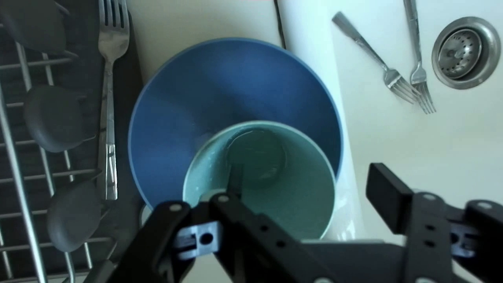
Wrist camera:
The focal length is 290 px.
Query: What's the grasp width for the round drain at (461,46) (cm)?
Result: 8.3 centimeters, roughly.
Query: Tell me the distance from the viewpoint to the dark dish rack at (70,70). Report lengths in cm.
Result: Roughly 24.8 centimeters from the viewpoint.
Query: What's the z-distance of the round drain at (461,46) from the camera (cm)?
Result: 47.5 centimeters or so.
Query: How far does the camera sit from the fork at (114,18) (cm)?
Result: The fork at (114,18) sits about 24.5 centimeters away.
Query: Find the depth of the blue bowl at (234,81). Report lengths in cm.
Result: Roughly 25.9 centimeters from the viewpoint.
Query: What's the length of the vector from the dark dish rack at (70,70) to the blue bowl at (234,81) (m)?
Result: Somewhere around 0.141 meters.
